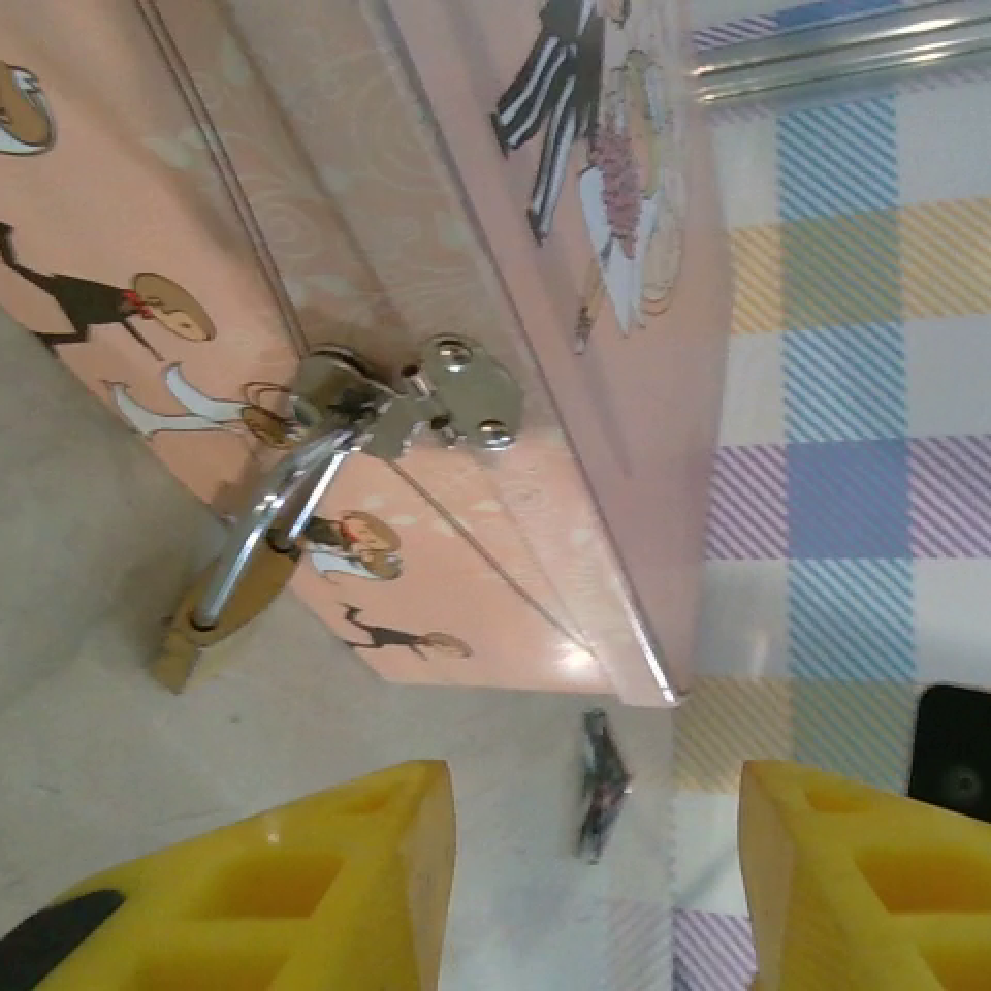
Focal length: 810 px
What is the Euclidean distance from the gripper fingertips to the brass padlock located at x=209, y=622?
8.1 cm.
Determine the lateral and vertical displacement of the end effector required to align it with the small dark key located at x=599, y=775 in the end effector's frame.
Right by 0.6 cm / down by 21.5 cm.
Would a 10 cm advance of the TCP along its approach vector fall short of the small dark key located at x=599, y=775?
Yes.
